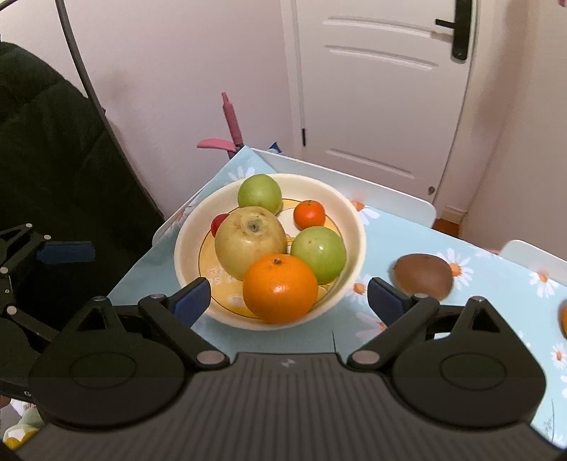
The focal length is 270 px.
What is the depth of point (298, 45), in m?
1.041
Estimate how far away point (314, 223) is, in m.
0.291
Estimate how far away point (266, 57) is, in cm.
99.8
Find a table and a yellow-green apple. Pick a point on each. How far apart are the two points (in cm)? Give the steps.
Table: at (478, 284), depth ≈ 23.7 cm
Yellow-green apple: at (250, 241), depth ≈ 23.2 cm
Difference in the image plane ≈ 25.8 cm
Depth difference = 23.7 - 23.2 = 0.5 cm
Total distance = √(difference in the image plane² + depth difference²) = √(25.8² + 0.5²) = 25.8 cm
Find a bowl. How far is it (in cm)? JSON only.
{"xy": [354, 227], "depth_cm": 27.5}
